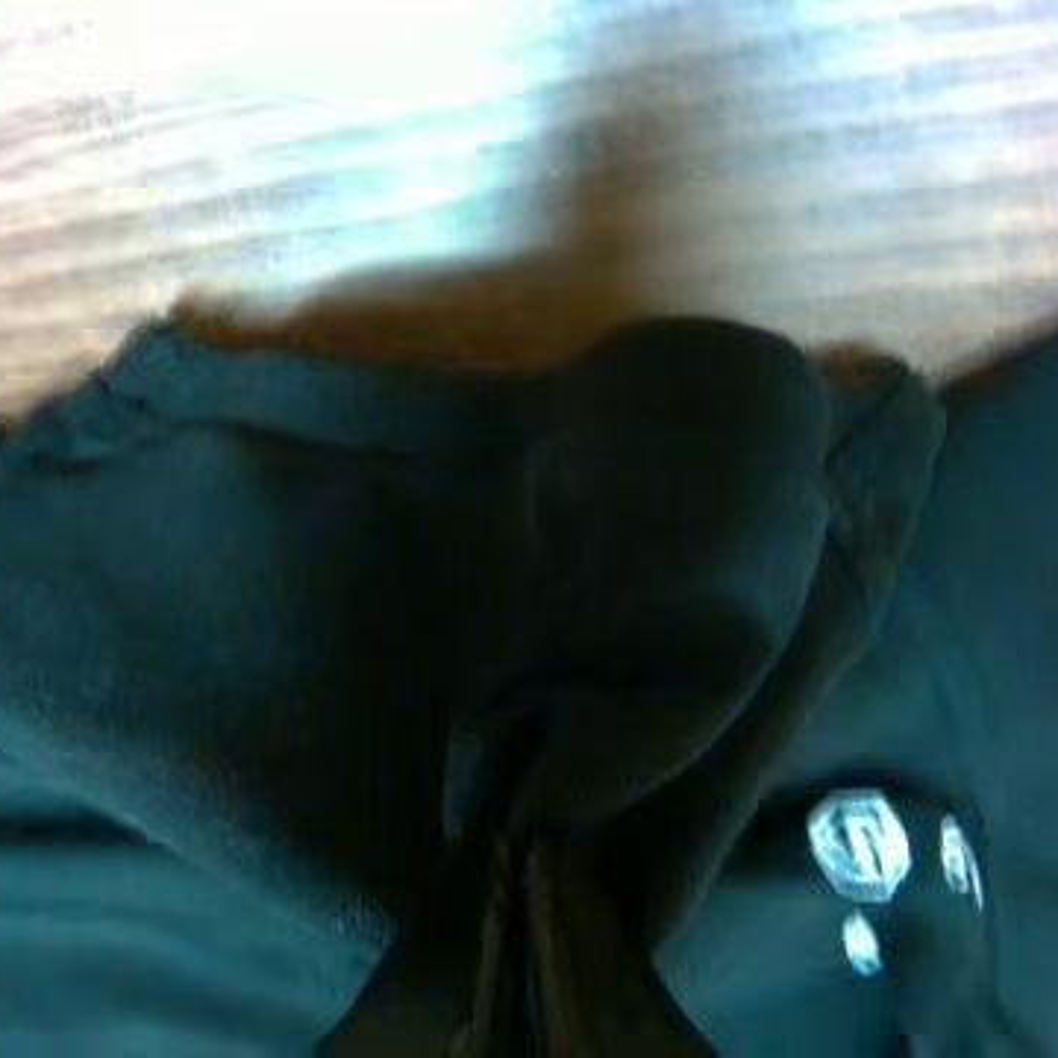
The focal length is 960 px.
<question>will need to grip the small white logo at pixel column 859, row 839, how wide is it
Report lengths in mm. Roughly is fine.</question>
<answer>21 millimeters</answer>
